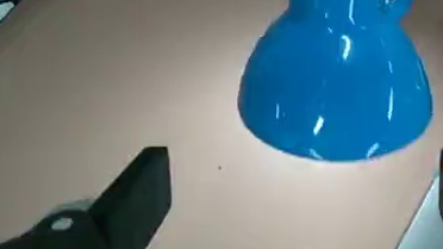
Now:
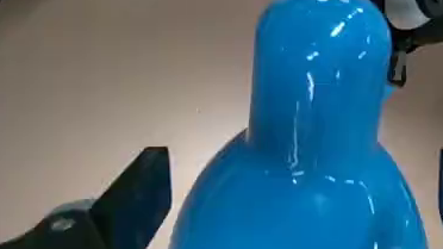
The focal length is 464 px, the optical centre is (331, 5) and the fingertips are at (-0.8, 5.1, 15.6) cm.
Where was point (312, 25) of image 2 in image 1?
out of view
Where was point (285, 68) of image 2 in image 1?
out of view
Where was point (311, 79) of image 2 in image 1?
out of view
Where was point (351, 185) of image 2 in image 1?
[369, 33]
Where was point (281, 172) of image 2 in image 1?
[316, 25]
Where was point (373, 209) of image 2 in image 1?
[386, 54]
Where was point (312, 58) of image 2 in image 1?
out of view
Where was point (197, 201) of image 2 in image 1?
[255, 63]
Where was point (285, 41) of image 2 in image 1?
out of view
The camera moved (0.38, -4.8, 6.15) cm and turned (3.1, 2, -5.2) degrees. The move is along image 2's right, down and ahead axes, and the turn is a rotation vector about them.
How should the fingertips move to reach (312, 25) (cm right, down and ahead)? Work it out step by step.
Same point in image 1: out of view, so can't triangulate
Estimated depth ~ 16.6 cm
Right of the camera = (x - centre x) * depth / focal length = (312 - 331) * 16.6 / 464 = -0.7 cm
Down from the camera = (y - centre y) * depth / focal length = (25 - 5) * 16.6 / 464 = 0.7 cm
Offset = (right, down, depth) - fingertips = (-0.7, 0.7, 16.6) - (-0.8, 5.1, 15.6) = (0.1, -4.4, 1.0) cm
If I closed now, would that point be between the fingertips? no
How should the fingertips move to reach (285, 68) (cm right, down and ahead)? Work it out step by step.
Same point in image 1: out of view, so can't triangulate
Estimated depth ~ 16.5 cm
Right of the camera = (x - centre x) * depth / focal length = (285 - 331) * 16.5 / 464 = -1.6 cm
Down from the camera = (y - centre y) * depth / focal length = (68 - 5) * 16.5 / 464 = 2.2 cm
Offset = (right, down, depth) - fingertips = (-1.6, 2.2, 16.5) - (-0.8, 5.1, 15.6) = (-0.8, -2.9, 0.9) cm
If I closed now, would that point be between the fingertips? no
